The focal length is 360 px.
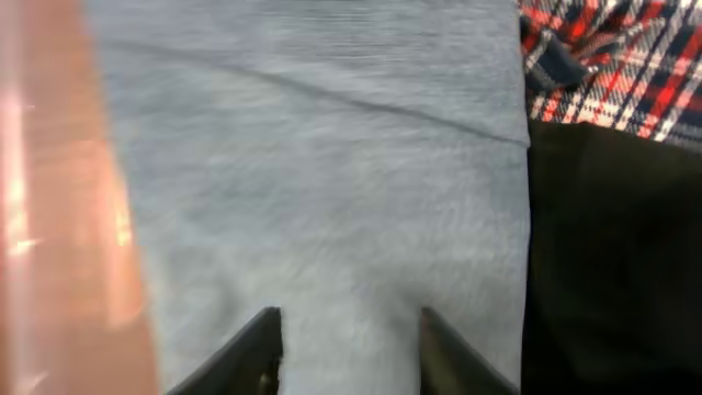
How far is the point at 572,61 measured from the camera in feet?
0.499

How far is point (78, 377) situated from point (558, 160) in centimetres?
22.4

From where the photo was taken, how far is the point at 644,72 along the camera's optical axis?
14.6 cm

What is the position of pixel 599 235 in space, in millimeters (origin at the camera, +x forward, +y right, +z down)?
(143, 100, 15)

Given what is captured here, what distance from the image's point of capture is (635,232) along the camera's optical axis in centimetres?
13.7

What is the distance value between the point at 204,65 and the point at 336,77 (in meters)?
0.049

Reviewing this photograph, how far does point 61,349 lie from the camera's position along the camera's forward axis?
0.464 feet

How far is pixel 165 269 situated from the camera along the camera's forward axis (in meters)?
0.158

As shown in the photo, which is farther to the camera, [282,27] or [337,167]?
[337,167]

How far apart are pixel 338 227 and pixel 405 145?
0.144ft

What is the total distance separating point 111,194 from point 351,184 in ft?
0.369

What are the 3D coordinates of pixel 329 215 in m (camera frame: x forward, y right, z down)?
(0.150, -0.009, 0.007)

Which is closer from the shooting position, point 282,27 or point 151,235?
point 282,27

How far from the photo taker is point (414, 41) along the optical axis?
0.129 m

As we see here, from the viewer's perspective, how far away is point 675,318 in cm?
13.2

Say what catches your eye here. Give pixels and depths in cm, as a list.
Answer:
- blue garment (330, 187): 14.7 cm
- black garment (614, 252): 14.0 cm

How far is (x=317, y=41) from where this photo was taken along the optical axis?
0.417 ft
